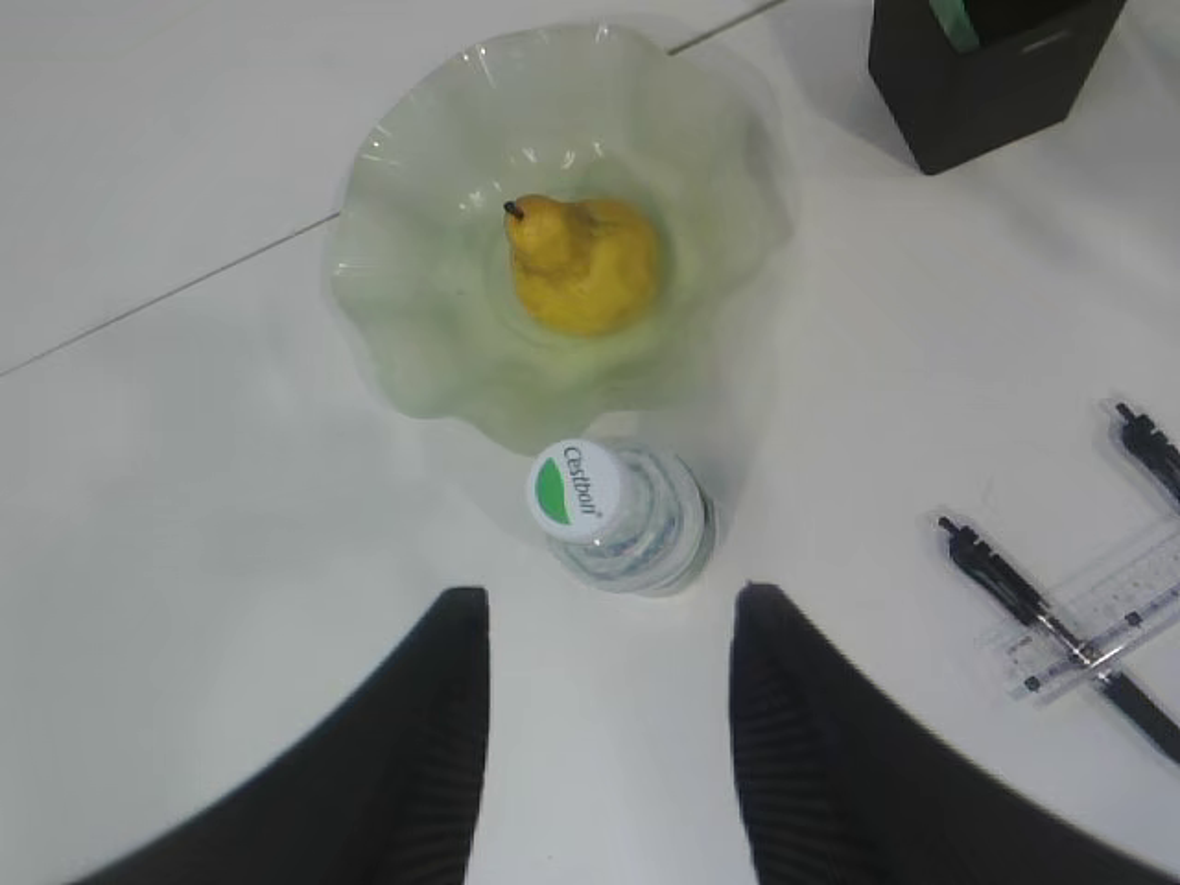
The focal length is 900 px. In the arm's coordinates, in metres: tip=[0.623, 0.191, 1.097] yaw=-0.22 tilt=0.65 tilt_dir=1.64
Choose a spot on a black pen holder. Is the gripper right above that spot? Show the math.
Black pen holder: pixel (961, 106)
Spot straight below the gripper: (745, 650)
Offset right in the image ≈ 0.103 m
Offset up in the image ≈ 0.228 m
Image right, in the arm's axes = (cos(yaw), sin(yaw)) = (cos(-0.22), sin(-0.22)) = (0.976, -0.218)
Image up, in the arm's axes = (-sin(yaw), cos(yaw)) = (0.218, 0.976)
Move = offset right * image right + offset up * image up = 0.103 * (0.976, -0.218) + 0.228 * (0.218, 0.976) = (0.150, 0.200) m
Goal = tip + move = (0.623, 0.191) + (0.150, 0.200) = (0.773, 0.391) m
Distance to move = sqrt(0.150^2 + 0.200^2) = 0.250 m
Lined up (within 0.02 m)? 0.250 >= 0.02, so no
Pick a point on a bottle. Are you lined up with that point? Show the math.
Bottle: pixel (624, 515)
Spot straight below the gripper: (745, 650)
Offset right in the image ≈ -0.025 m
Offset up in the image ≈ 0.039 m
Image right, in the arm's axes = (cos(yaw), sin(yaw)) = (cos(-0.22), sin(-0.22)) = (0.976, -0.218)
Image up, in the arm's axes = (-sin(yaw), cos(yaw)) = (0.218, 0.976)
Move = offset right * image right + offset up * image up = -0.025 * (0.976, -0.218) + 0.039 * (0.218, 0.976) = (-0.016, 0.044) m
Goal = tip + move = (0.623, 0.191) + (-0.016, 0.044) = (0.607, 0.235) m
Distance to move = sqrt((-0.016)^2 + 0.044^2) = 0.047 m
Lined up (within 0.02 m)? 0.047 >= 0.02, so no
